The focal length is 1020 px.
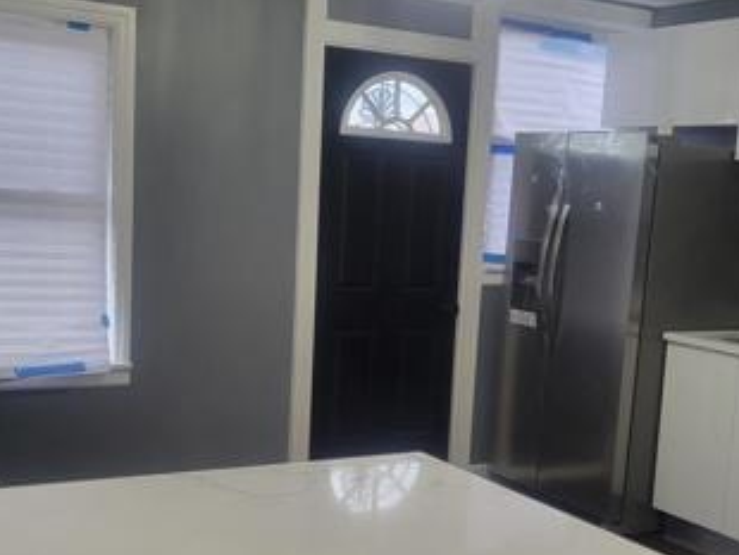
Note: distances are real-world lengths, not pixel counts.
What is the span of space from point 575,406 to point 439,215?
1059 millimetres

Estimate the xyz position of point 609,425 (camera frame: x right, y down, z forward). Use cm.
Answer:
(100, 62, 420)

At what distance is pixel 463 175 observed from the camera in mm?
4699

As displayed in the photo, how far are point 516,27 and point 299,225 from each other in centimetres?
151

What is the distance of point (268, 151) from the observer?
165 inches

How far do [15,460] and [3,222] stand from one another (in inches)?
34.6

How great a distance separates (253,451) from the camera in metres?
4.29

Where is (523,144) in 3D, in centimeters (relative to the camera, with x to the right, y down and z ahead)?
(72, -62, 476)

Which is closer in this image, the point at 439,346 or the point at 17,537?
the point at 17,537

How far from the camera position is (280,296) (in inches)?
169

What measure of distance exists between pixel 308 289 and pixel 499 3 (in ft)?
5.22

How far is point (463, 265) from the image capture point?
473 centimetres

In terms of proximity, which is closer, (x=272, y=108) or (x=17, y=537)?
(x=17, y=537)

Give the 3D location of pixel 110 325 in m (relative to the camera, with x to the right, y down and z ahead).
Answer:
(-0.99, 0.19, 3.95)

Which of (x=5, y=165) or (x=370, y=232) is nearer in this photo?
(x=5, y=165)

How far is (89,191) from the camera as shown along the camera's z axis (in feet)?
12.7

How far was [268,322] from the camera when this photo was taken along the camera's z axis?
426 cm

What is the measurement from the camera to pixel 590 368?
4298 millimetres

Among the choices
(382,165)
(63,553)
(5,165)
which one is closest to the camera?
(63,553)

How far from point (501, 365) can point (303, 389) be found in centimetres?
103

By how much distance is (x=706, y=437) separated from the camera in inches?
157

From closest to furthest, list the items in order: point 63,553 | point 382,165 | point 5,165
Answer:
point 63,553, point 5,165, point 382,165

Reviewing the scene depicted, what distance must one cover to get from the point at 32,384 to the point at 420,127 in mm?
1978
